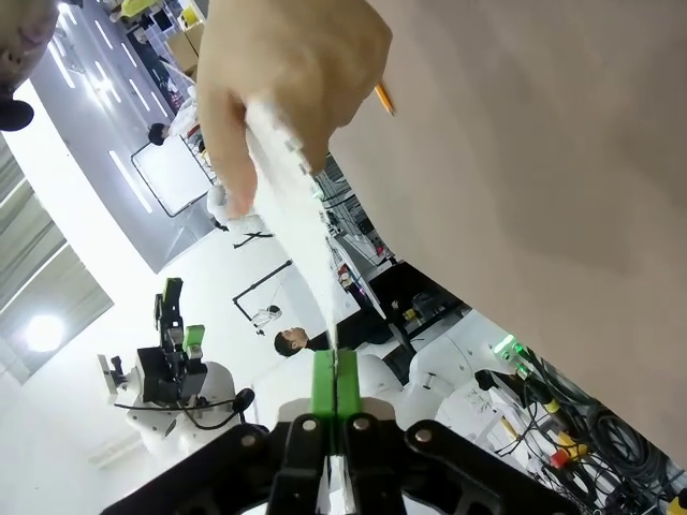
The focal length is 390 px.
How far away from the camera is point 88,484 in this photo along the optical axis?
3434 mm

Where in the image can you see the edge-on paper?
(294, 205)

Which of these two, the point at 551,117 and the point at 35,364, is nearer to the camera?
the point at 551,117

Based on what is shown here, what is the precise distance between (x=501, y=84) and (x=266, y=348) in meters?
3.781

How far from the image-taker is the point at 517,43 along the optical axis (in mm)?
171

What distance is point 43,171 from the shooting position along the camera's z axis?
3.296 metres

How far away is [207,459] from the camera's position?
83 millimetres

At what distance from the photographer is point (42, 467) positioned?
9.748 feet

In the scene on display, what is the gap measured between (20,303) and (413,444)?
204.45 inches

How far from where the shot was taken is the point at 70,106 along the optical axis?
3522 mm

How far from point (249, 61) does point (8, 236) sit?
198.74 inches

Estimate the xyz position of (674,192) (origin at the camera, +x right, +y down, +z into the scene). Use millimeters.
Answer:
(156, -36, 133)

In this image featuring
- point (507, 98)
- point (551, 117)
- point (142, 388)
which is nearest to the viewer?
point (551, 117)

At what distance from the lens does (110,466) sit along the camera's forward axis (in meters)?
3.755

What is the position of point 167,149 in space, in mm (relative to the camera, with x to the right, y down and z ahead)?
(-2154, -1453, 4286)

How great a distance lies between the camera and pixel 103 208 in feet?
12.085

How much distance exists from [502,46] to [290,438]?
219 millimetres

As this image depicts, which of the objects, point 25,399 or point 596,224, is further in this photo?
point 25,399
